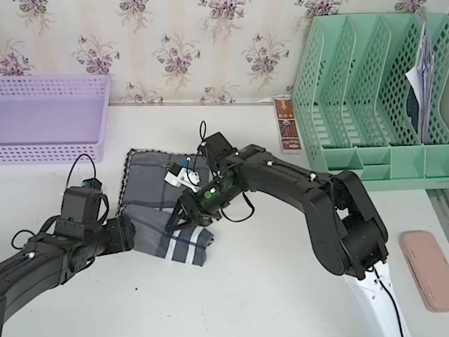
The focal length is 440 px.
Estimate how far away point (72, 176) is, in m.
0.74
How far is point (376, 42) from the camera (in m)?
1.08
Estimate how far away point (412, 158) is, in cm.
106.3
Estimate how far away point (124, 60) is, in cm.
116.6
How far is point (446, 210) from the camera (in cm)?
104.6
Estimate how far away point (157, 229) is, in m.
0.94
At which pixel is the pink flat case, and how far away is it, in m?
(441, 291), 0.874 m
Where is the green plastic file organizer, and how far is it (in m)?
(374, 95), 1.097 m
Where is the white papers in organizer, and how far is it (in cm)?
(420, 77), 93.1 cm
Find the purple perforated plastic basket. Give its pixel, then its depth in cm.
(9, 115), 122.3 cm
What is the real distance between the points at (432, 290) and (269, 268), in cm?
31.8
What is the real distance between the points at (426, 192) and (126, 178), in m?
0.72
